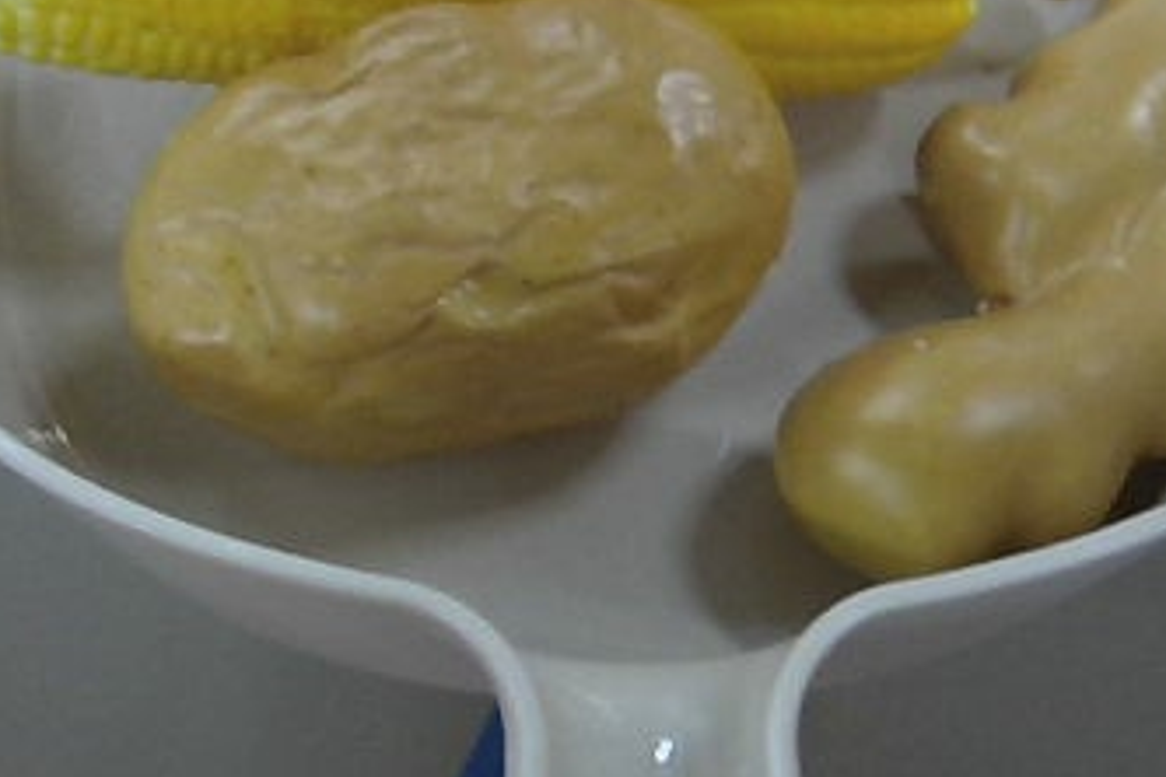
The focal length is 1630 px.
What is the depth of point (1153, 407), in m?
0.205
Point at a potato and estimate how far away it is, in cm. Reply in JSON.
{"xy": [460, 229], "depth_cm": 19.1}
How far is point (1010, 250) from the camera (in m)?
0.214
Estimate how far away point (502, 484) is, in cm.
22.0
